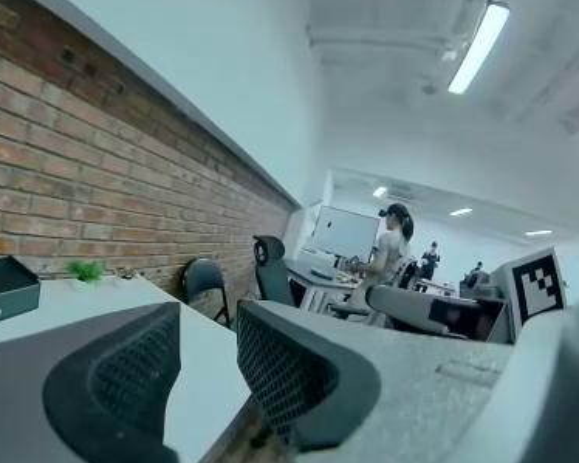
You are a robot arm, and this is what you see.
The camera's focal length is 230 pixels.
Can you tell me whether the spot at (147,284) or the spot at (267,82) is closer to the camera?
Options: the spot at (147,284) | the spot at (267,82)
the spot at (147,284)
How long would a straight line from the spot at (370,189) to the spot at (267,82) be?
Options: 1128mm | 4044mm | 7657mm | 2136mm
4044mm
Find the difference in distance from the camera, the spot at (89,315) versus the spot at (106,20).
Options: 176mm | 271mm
176mm
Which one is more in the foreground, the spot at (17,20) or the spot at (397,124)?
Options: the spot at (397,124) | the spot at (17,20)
the spot at (17,20)
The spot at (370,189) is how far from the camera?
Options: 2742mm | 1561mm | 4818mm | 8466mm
4818mm
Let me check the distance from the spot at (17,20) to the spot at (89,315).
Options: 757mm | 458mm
757mm
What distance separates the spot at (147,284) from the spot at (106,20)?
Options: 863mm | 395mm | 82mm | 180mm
863mm
